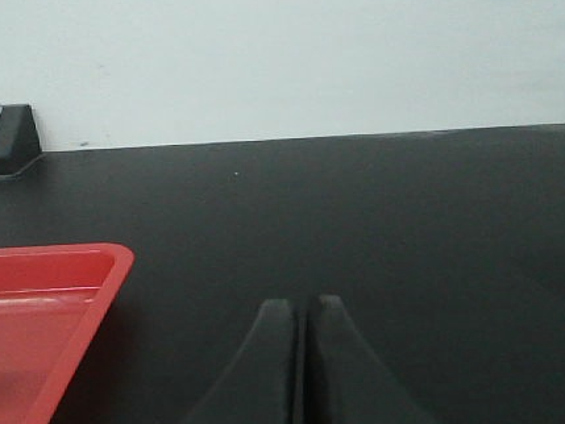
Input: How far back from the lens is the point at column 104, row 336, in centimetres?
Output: 47.2 cm
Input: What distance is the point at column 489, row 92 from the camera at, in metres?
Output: 0.841 m
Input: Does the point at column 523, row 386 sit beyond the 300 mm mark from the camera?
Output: yes
